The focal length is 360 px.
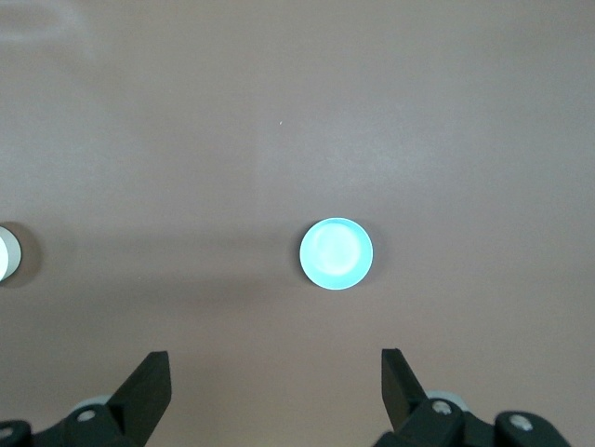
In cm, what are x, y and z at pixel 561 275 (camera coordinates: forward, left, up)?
(62.6, -45.9, -8.8)

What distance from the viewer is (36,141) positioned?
0.60m

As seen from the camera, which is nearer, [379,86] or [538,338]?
[379,86]

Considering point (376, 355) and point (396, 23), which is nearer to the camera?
point (396, 23)

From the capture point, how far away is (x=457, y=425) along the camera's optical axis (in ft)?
0.32

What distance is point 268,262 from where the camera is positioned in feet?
2.04

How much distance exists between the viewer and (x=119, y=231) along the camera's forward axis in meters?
0.62

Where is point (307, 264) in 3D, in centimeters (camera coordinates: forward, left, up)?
(60.3, -1.2, -6.7)

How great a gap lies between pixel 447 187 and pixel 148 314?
1.848 feet

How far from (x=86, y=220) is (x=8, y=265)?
0.450ft

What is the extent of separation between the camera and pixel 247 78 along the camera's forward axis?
1.948 ft

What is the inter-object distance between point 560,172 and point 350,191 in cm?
36.1

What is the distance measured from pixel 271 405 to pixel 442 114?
0.59 m

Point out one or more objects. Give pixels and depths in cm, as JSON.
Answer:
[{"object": "blue bowl", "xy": [337, 252], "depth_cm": 61.5}]

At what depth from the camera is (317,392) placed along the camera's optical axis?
0.64m

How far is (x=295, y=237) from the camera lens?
619mm

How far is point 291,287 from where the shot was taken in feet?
2.06
